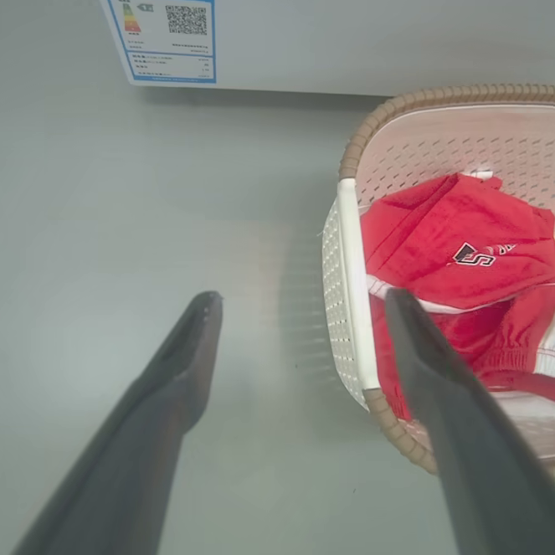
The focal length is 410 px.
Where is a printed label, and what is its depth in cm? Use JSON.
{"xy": [161, 3], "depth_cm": 25.4}
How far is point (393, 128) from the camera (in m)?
0.257
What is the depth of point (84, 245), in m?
0.336
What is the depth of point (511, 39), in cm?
30.9
